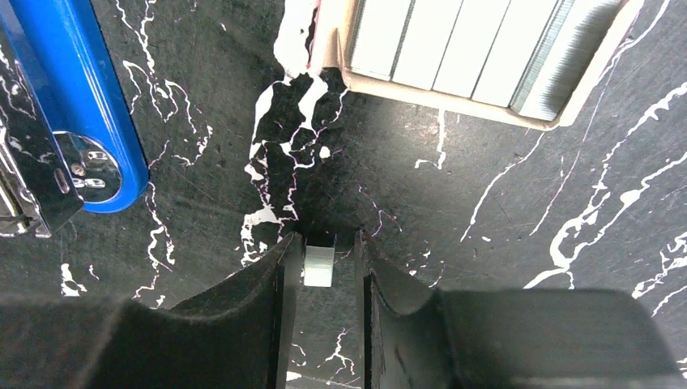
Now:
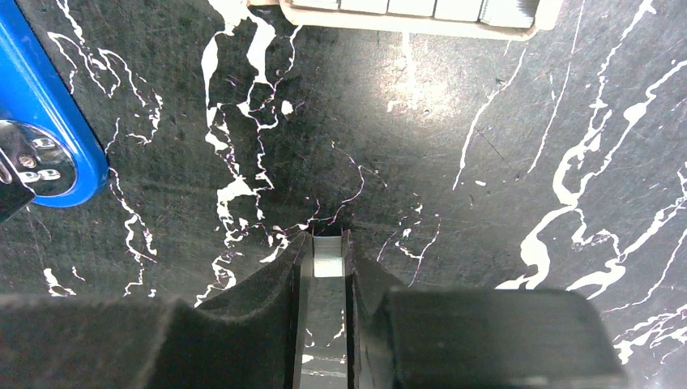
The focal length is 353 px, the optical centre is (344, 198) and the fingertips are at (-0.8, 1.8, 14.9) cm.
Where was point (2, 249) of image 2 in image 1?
[26, 240]
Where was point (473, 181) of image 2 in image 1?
[480, 237]
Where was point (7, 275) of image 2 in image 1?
[25, 265]
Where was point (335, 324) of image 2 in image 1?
[329, 348]
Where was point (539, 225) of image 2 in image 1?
[532, 282]
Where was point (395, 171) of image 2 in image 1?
[412, 219]
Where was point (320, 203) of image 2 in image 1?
[338, 237]
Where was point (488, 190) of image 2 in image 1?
[491, 246]
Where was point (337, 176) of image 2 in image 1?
[358, 216]
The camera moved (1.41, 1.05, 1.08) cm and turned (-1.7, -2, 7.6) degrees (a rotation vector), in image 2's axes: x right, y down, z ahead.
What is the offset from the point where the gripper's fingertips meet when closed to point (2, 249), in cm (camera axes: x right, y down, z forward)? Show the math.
Match in image 1: (26, 240)
Lens distortion: small
Corrected for the turn = (26, 240) rotated by (1.7, 2, -7.6) degrees = (56, 268)
Disparity in x = 56 − 2 = 54 px
Pixels from centre = 56 − 344 = -288 px
Depth = (focal length × move right − pixels from centre × move ahead) ÷ disparity = (353 × 1.41 − (-288) × 1.08) ÷ 54 = (497.73 − (-311.04)) ÷ 54 = 808.77 ÷ 54 = 15.0 cm
Right of the camera ≈ -14.7 cm
Down from the camera ≈ 2.2 cm
Offset = (right, down, depth) − fingertips = (-14.7, 2.2, 15.0) − (-0.8, 1.8, 14.9) = (-13.9, 0.4, 0.1) cm
If I closed now, would that point be between the fingertips? no
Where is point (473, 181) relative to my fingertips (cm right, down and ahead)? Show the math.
Match in image 1: (480, 237)
Lens distortion: small
Corrected for the turn = (480, 237) rotated by (1.7, 2, -7.6) degrees = (497, 208)
Disparity in y = 208 − 181 = 27 px
Pixels from centre = 208 − 198 = 10 px
Depth = (focal length × move down − pixels from centre × move ahead) ÷ disparity = (353 × 1.05 − 10 × 1.08) ÷ 27 = (370.65 − 10.8) ÷ 27 = 359.85 ÷ 27 = 13.3 cm
Right of the camera = (x − centre x) × depth ÷ focal length = (473 − 344) × 13.3 ÷ 353 = 4.9 cm
Down from the camera = (y − centre y) × depth ÷ focal length = (181 − 198) × 13.3 ÷ 353 = -0.6 cm
Offset = (right, down, depth) − fingertips = (4.9, -0.6, 13.3) − (-0.8, 1.8, 14.9) = (5.7, -2.4, -1.6) cm
If I closed now, would that point be between the fingertips? no
